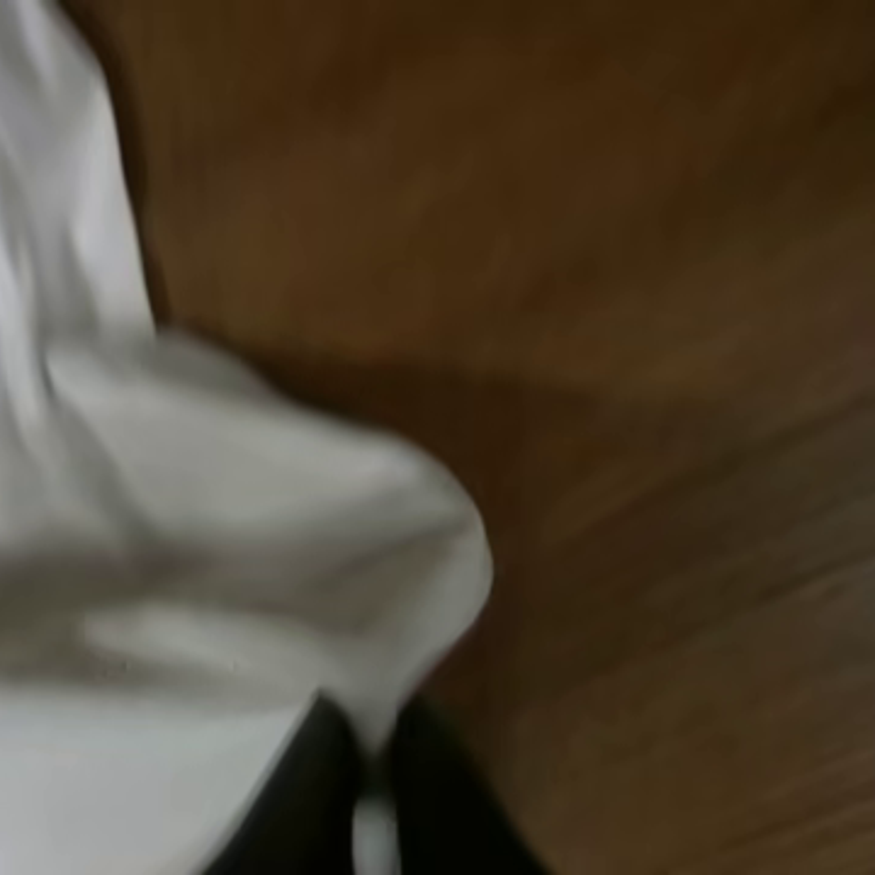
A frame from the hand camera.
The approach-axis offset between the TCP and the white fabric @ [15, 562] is 6.5 cm.
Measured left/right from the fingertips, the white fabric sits 7.8 cm left.
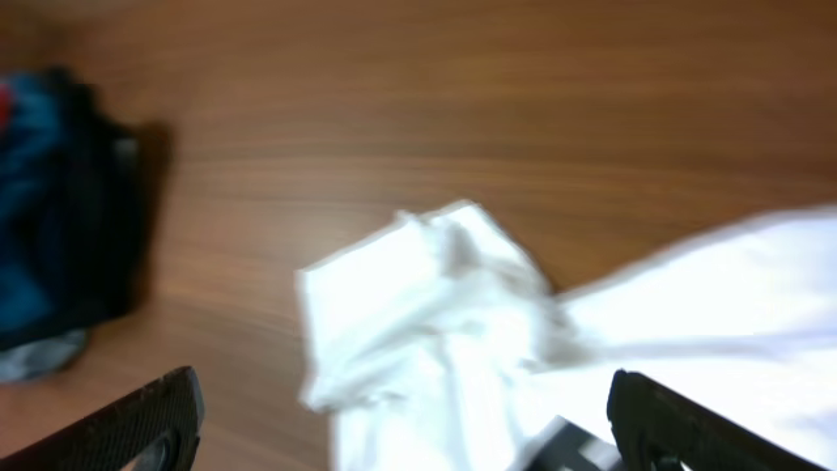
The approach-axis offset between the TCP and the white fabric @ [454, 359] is 13.7 cm.
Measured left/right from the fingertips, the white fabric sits 2.4 cm right.
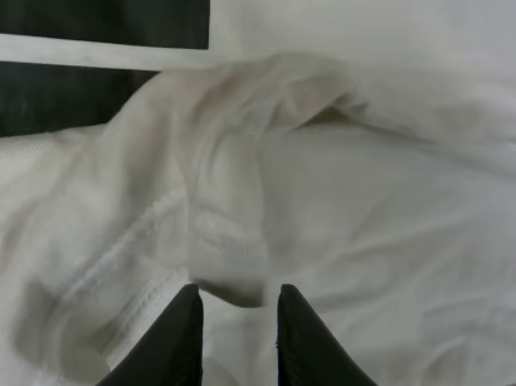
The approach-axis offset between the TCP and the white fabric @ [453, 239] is 5.5 cm.
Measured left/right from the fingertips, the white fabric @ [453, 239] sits 8.1 cm right.
